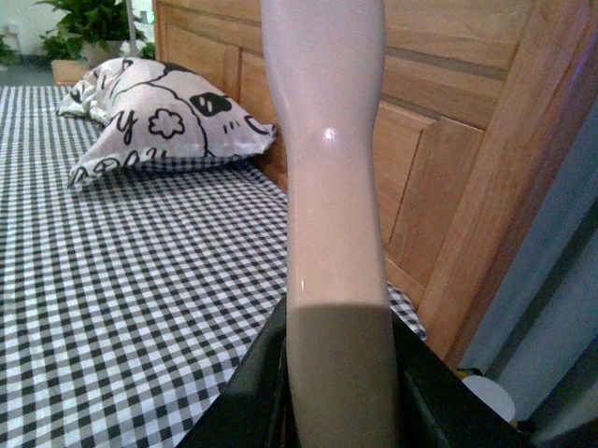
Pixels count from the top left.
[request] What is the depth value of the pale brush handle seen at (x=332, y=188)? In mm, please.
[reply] Approximately 87 mm.
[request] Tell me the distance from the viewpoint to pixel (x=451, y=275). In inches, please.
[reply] I'd estimate 18.5 in.
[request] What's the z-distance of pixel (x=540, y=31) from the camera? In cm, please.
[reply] It's about 34.0 cm away.
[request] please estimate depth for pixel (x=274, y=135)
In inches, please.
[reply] It's 31.3 in away.
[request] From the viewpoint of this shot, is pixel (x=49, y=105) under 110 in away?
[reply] yes
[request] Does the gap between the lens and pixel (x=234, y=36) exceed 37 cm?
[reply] yes
